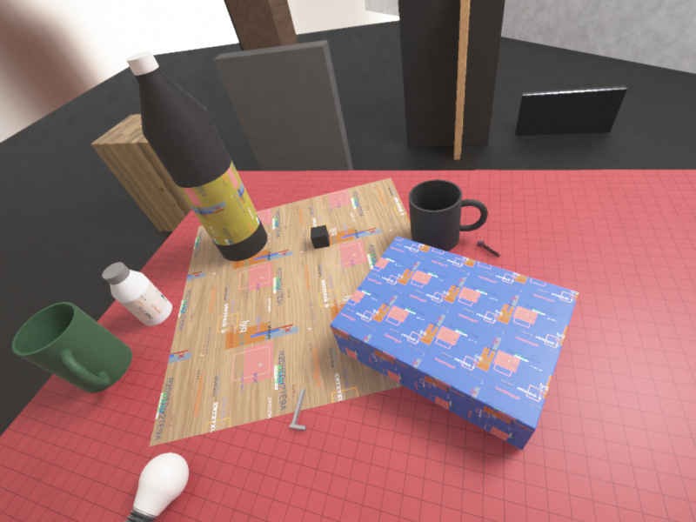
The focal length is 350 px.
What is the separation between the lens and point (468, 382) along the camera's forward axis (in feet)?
1.068

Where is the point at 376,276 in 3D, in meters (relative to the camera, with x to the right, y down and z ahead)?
(0.035, 0.019, 0.434)

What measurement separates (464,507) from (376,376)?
0.150m

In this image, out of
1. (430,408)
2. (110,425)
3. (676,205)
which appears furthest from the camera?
(676,205)

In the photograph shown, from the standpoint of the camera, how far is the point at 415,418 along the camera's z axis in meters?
0.374

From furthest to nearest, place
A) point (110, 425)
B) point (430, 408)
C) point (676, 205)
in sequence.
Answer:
point (676, 205)
point (110, 425)
point (430, 408)

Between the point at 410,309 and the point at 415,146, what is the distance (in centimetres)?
192.6

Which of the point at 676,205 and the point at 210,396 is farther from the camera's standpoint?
the point at 676,205

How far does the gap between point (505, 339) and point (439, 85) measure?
181.9cm

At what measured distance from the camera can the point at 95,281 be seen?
181.8cm

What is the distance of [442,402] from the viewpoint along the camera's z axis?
36.7cm

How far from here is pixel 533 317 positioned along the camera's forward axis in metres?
0.357

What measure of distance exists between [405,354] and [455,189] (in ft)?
0.867

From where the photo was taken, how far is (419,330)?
37.2cm

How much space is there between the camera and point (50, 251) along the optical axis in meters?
2.087

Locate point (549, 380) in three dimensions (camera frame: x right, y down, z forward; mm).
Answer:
(183, 108, 313)

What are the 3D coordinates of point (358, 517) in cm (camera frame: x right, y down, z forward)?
(1.0, 24.1, 32.5)

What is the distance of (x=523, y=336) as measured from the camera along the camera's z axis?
346mm

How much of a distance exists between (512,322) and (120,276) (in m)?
0.496

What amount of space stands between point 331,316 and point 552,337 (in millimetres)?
268

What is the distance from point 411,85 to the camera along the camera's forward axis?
186.5 centimetres

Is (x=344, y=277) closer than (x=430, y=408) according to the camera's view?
No
